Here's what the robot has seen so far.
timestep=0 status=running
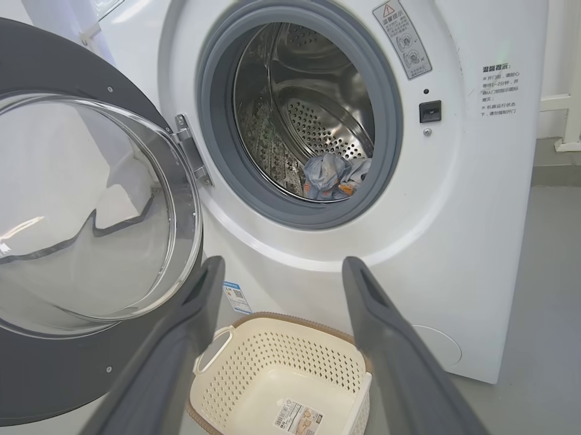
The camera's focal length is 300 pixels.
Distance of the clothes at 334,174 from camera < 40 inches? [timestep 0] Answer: Yep
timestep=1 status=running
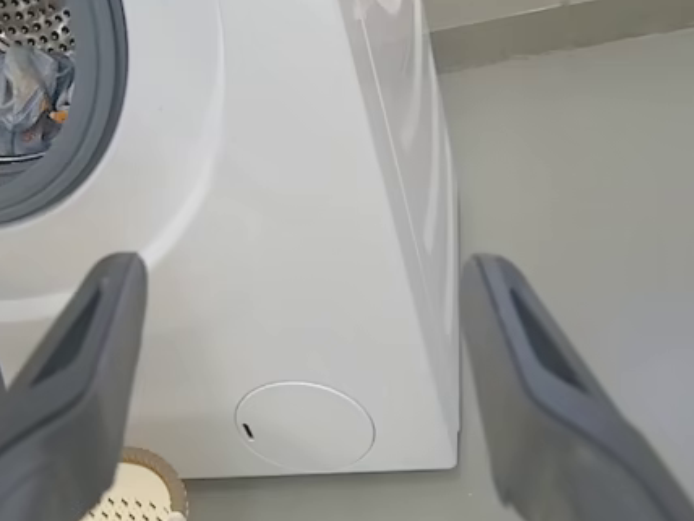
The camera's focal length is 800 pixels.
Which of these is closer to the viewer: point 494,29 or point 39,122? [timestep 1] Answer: point 39,122
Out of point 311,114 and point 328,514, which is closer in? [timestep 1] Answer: point 311,114
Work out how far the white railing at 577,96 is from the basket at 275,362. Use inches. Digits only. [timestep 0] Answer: 40.3
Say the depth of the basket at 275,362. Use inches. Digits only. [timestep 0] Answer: 22.7
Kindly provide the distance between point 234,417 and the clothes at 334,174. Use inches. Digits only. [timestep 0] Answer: 18.1
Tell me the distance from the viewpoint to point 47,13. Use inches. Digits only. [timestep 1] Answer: 28.6
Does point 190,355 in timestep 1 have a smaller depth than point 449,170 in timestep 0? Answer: Nope
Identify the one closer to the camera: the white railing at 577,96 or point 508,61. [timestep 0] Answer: point 508,61
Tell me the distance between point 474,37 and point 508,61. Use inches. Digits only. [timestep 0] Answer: 1.3
